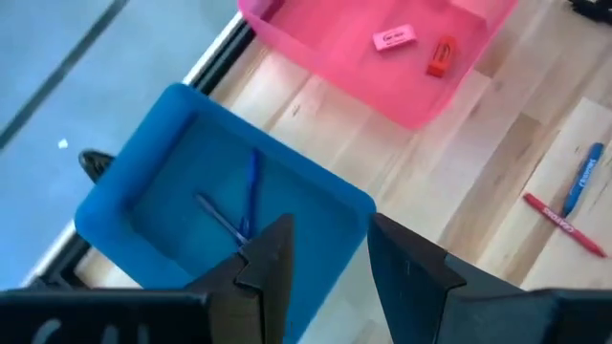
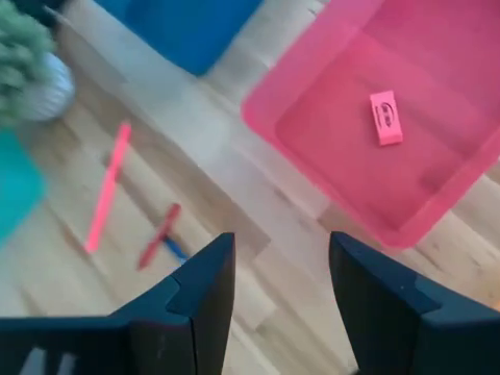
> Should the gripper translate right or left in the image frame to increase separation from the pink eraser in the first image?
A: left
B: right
A
